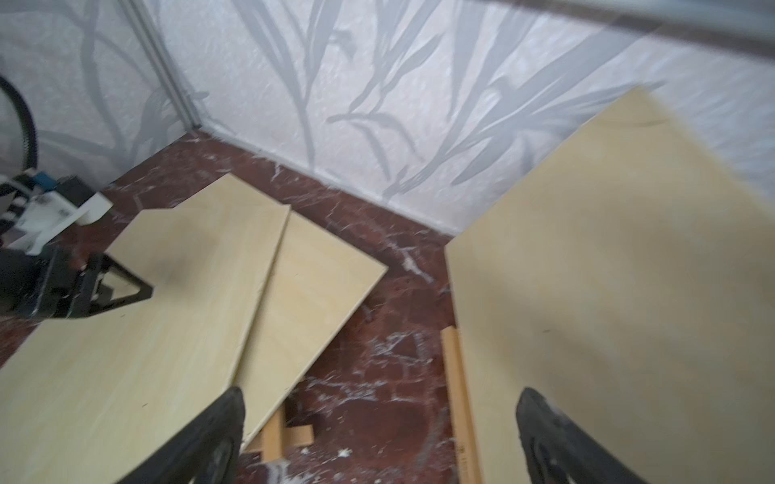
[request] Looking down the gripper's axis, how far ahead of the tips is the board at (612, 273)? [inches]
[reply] About 5.7 inches
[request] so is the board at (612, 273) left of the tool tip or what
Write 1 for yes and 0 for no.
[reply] 0
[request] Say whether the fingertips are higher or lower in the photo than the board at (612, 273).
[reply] Lower
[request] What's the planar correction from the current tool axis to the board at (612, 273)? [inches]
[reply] Right by 8.2 inches; down by 1.7 inches
